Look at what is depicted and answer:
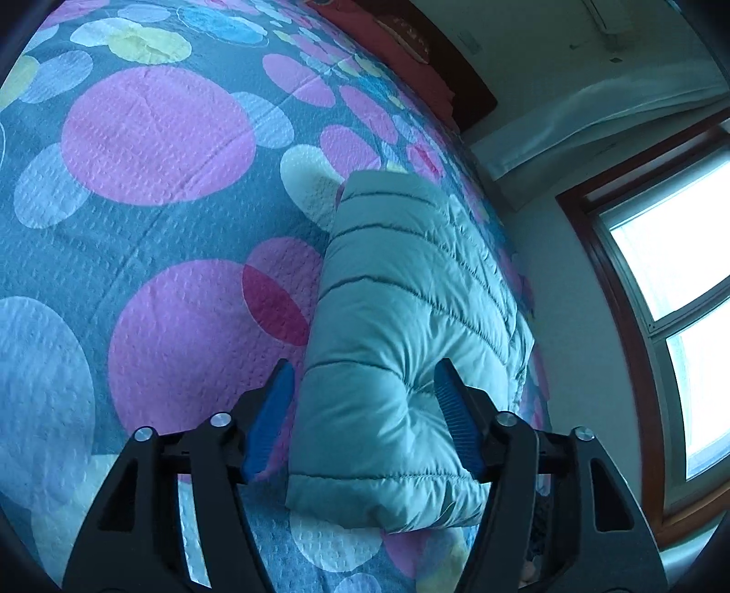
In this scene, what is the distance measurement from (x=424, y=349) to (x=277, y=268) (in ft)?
0.355

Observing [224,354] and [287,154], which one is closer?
[224,354]

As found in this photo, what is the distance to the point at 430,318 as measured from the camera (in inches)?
6.50

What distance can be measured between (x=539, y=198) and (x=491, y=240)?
1.597ft

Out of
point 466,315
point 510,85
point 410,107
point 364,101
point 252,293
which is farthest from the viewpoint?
point 510,85

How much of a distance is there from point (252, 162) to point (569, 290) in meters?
0.913

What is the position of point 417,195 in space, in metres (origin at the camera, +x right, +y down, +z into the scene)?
(0.044, -0.084, 0.223)

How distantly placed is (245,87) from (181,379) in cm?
28.7

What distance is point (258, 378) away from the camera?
0.142m

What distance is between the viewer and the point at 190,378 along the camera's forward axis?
11.2 centimetres

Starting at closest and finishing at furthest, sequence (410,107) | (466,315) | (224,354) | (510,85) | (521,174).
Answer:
(224,354), (466,315), (410,107), (521,174), (510,85)

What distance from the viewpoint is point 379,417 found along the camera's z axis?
0.113m

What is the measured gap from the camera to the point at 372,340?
0.139m

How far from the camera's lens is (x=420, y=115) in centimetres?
78.6

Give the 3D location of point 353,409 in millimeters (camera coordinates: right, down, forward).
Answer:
(-5, 50, 115)

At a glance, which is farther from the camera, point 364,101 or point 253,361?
point 364,101

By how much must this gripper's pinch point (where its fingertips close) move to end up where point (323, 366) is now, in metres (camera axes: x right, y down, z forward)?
(-0.021, 0.000, 0.004)

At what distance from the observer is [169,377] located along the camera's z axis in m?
0.103

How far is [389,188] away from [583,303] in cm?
79.3

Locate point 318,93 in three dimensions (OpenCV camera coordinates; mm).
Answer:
(-68, -292, 326)

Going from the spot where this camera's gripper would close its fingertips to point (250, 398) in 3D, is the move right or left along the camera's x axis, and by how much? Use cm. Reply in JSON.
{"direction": "left", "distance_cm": 4.0}

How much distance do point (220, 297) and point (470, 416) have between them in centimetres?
13.8

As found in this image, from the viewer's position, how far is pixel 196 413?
10.7 cm

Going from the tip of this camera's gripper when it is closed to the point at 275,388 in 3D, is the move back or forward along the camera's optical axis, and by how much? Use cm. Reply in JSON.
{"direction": "back", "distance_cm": 3.3}

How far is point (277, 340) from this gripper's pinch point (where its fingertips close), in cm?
6.2

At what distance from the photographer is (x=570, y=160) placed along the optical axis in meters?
0.811

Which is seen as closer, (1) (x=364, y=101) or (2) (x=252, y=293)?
(2) (x=252, y=293)
